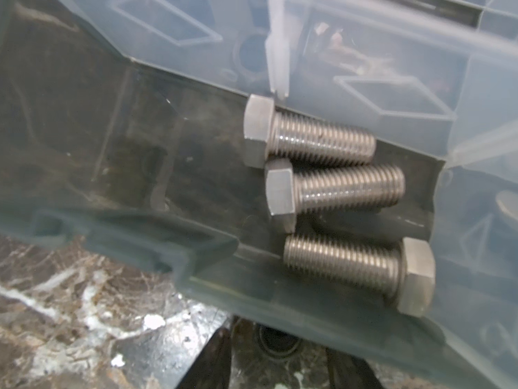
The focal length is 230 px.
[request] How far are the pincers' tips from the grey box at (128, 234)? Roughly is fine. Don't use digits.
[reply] seven centimetres
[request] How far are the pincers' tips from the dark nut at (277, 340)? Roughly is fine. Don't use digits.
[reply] one centimetre
